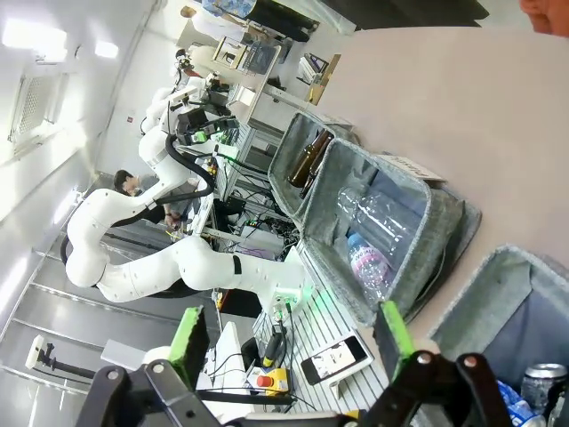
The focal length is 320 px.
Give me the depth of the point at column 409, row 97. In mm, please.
It's about 588 millimeters away.
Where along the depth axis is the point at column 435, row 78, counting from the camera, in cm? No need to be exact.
Roughly 53 centimeters from the viewpoint.
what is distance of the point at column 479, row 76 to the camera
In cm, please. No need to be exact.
43 centimeters or so.
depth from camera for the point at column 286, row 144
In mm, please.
Its depth is about 927 millimeters.
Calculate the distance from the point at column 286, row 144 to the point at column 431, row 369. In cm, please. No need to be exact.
That's roughly 88 centimeters.
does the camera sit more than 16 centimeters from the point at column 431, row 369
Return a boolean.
false
